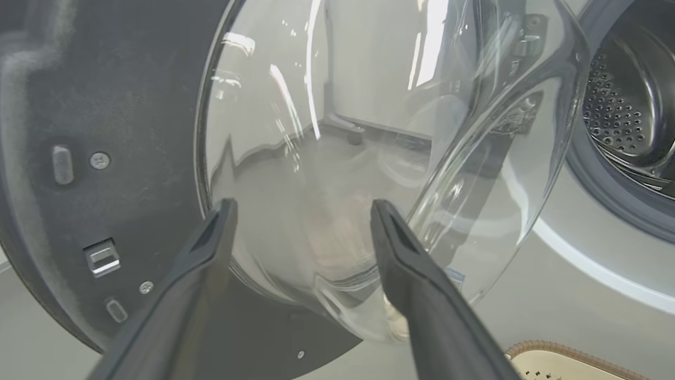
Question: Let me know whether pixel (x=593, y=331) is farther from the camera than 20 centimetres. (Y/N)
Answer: Y

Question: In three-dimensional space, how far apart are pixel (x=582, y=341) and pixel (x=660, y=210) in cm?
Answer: 20.7 centimetres

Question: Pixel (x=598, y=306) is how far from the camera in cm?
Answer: 47.0 centimetres

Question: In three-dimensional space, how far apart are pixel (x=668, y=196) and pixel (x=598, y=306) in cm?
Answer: 15.6 centimetres

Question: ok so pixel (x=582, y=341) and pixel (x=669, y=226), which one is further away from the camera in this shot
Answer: pixel (x=582, y=341)

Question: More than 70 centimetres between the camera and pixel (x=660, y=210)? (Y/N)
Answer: N

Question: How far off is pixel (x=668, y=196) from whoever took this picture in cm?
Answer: 41.1 centimetres

